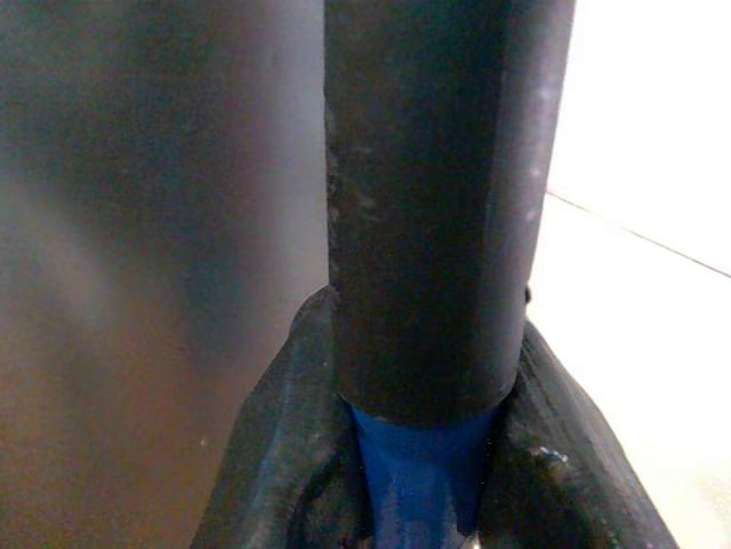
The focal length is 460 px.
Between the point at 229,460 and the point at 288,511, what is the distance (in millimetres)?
12

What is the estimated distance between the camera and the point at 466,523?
0.226 ft

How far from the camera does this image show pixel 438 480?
63 mm

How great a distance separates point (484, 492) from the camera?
6.9 centimetres

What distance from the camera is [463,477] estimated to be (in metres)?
0.064

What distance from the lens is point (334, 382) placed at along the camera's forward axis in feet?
0.207

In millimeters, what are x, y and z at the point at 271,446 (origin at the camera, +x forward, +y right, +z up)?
(56, -11, -21)

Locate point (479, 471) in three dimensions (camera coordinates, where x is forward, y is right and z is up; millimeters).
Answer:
(66, 17, -29)

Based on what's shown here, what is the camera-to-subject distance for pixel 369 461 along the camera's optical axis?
6.3cm

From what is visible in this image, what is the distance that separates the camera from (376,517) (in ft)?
0.218

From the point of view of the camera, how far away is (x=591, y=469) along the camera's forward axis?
0.055 m

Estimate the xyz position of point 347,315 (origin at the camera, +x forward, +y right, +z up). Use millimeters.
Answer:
(57, -2, -5)

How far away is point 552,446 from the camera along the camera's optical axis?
0.187 feet

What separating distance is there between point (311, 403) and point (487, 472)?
0.094ft

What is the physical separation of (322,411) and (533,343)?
0.033 metres

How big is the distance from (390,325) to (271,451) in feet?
0.069
